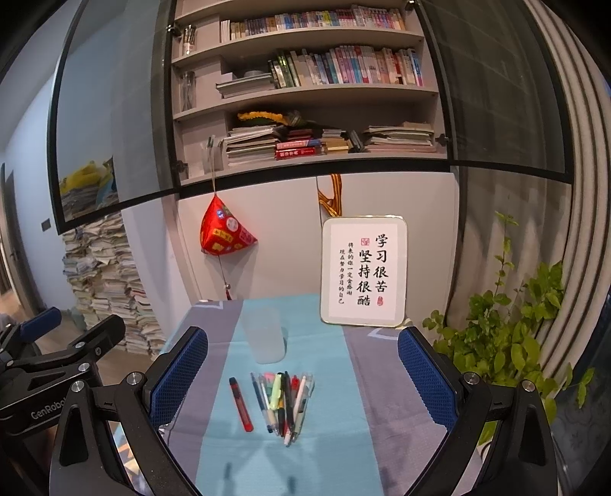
If an ultrasonic sensor beside the lens pinged both, which echo would return first: the leafy plant or the red ornament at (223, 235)?
Answer: the leafy plant
From the camera's view, does putting your hand on the left side of the leafy plant and pushing move the leafy plant toward the red ornament?
Answer: no
If the gripper traveled in a straight line from the camera to each object, which trip would be shorter, the leafy plant or the red ornament?
Answer: the leafy plant
If the image were displayed upside down on a monitor, which of the frosted cup or the red ornament would a viewer see further down the screen?
Answer: the red ornament
In this photo, which way should my eyes move to go from the red ornament to the leafy plant, left or right?
Answer: right
If fog creeps into the image from the top edge, which of the red ornament or the leafy plant is swallowed first?
Answer: the red ornament
